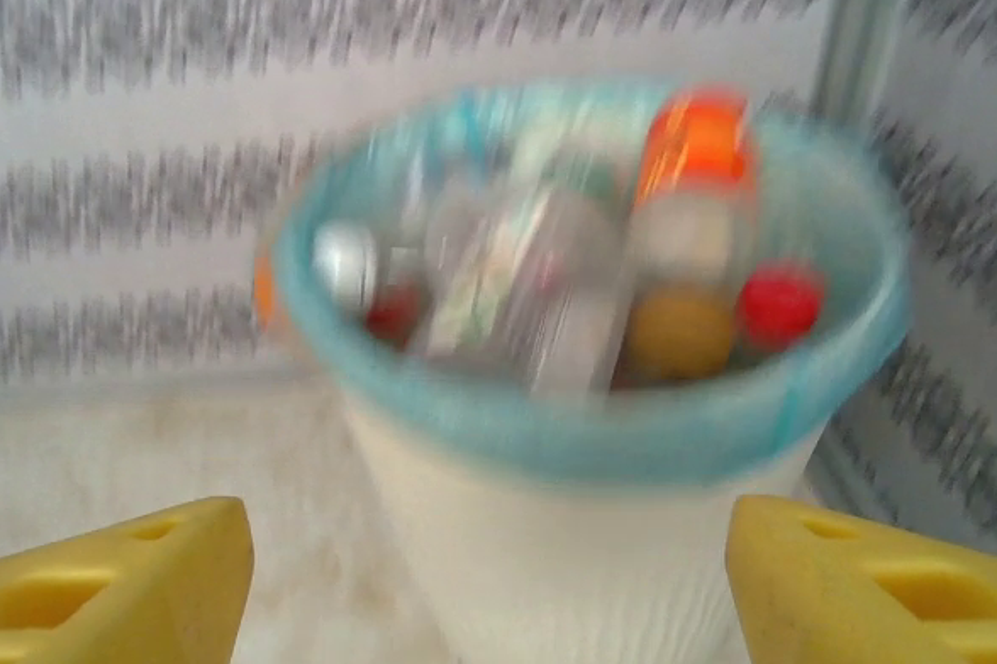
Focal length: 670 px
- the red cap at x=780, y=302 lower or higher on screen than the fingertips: higher
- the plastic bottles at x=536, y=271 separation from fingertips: 16.7 centimeters
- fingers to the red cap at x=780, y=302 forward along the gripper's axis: 15.8 centimeters
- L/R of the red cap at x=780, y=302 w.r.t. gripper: right
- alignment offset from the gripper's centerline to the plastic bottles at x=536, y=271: right 2.0 centimeters, then down 3.6 centimeters
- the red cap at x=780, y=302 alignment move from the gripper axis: right 11.4 centimeters, then down 4.8 centimeters
